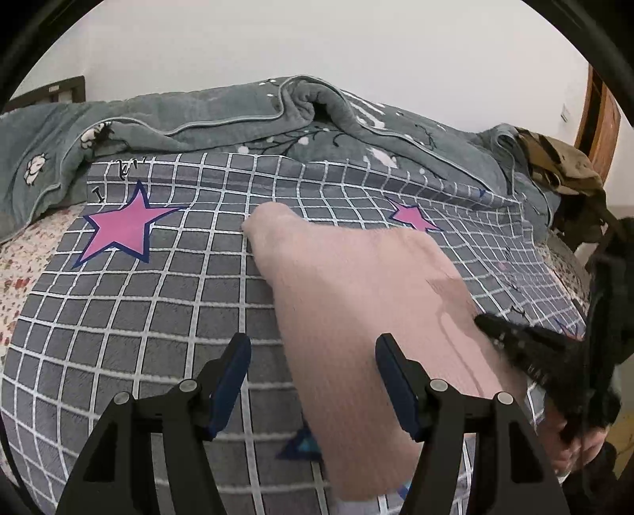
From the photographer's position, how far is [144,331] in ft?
0.55

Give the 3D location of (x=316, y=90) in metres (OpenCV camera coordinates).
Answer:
(0.007, -0.345, 0.357)

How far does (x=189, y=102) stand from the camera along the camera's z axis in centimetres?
35.2

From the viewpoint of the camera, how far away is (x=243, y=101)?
1.230 ft

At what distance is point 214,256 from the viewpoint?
254mm

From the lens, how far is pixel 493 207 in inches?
19.18

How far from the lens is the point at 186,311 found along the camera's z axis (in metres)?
0.19

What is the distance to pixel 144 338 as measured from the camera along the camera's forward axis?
0.16 metres

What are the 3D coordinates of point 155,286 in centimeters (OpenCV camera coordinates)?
(-15.5, 1.1, 20.4)

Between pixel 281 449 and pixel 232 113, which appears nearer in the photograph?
pixel 281 449

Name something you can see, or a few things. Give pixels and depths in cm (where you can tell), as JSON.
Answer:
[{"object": "pink ribbed knit garment", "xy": [357, 297]}, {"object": "grey checked bedspread", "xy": [119, 317], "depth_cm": 16.8}, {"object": "grey blanket", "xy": [238, 115], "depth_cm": 36.1}]

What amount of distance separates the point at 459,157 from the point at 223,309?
616mm

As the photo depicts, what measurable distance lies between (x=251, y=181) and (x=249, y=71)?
53.1 centimetres

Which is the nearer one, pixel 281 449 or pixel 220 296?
pixel 281 449

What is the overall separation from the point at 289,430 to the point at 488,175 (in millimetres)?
709

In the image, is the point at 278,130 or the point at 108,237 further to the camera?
the point at 278,130

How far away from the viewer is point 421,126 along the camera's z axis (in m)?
0.52

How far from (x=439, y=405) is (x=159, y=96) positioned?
25.78 inches
